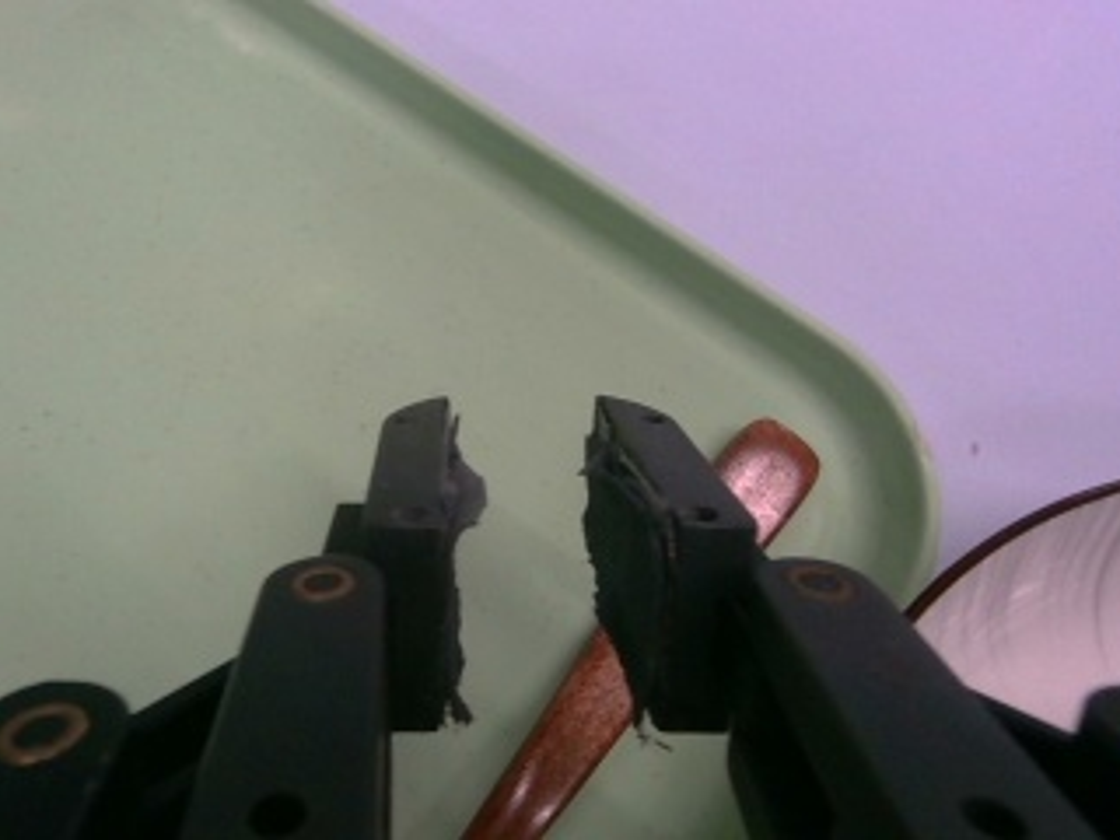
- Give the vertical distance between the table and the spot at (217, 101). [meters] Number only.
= 0.000
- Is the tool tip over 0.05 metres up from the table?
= No
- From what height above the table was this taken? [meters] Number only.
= 0.141
